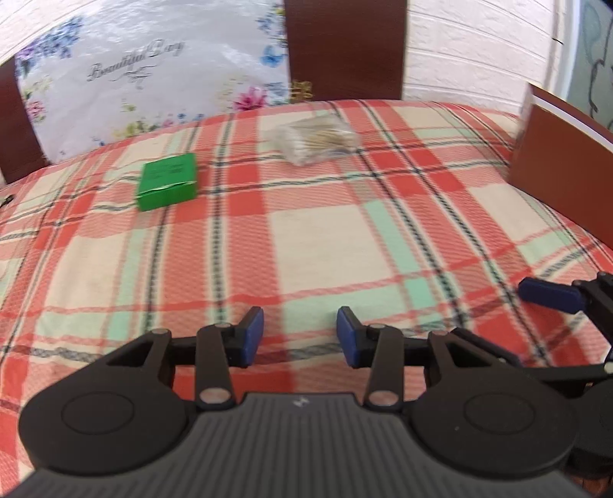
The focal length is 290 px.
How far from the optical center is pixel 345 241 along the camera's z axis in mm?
208

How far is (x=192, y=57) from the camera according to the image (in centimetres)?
33.7

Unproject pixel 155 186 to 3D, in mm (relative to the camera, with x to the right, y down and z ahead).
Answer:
(-129, -55, 234)

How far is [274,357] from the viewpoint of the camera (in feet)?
0.482

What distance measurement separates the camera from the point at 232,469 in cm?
3.9

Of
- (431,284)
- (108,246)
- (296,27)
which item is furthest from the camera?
(296,27)

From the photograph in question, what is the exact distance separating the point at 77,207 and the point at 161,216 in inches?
5.18

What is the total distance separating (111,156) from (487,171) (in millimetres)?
489

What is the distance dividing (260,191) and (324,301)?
125 millimetres

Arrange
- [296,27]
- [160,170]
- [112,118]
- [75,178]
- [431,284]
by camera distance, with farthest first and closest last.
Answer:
[112,118]
[296,27]
[75,178]
[160,170]
[431,284]

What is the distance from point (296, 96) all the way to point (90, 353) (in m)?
0.436

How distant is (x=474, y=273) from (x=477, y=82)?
1.709 feet

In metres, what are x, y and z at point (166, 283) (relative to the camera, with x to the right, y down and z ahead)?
(-0.092, 0.025, 0.183)

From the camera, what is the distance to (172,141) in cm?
33.6

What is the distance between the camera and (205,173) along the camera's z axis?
0.898 feet

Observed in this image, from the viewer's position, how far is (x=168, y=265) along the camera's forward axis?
194mm

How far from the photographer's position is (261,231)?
215 millimetres

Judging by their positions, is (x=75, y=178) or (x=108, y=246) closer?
(x=108, y=246)

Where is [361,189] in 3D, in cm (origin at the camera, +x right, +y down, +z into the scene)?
(5.7, -5.2, 25.1)

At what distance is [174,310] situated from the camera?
168mm

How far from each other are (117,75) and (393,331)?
1.597 ft

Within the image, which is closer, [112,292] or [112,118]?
[112,292]
